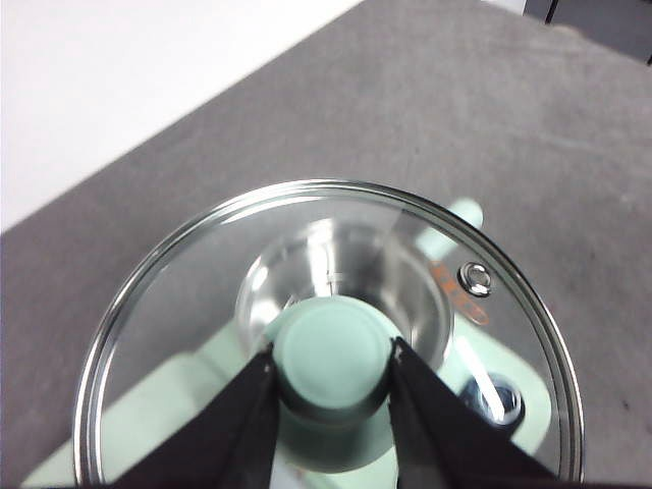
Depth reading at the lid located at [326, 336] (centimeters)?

10.9

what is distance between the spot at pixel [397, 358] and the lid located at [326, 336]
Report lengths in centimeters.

1.7

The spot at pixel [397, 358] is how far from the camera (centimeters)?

10.7

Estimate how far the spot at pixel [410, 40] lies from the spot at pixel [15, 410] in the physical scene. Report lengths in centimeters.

71.6

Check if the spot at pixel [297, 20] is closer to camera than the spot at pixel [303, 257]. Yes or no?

No

